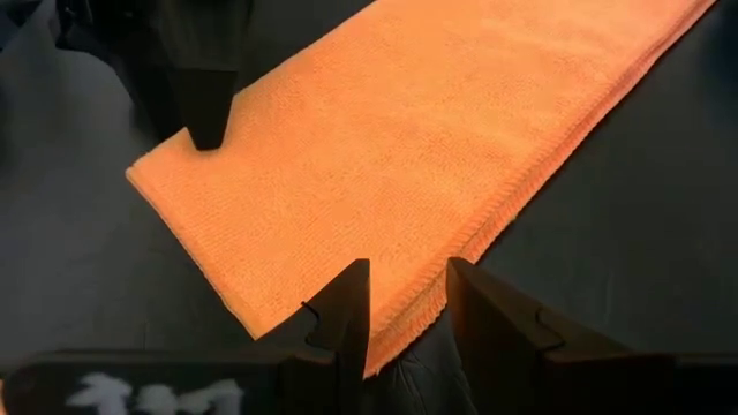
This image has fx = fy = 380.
What vertical jog, in the end effector's frame, puts the fingertips in line with the orange cloth at column 404, row 134? Use a full sentence.

The vertical component of the orange cloth at column 404, row 134's offset from the gripper axis, in the wrist image, is 2.5 centimetres up.

Along the approach direction, how far must the gripper still advance to reach the orange cloth at column 404, row 134? Use a full sentence.

The fingertips would draw even with the orange cloth at column 404, row 134 after a forward move of 9.1 centimetres.

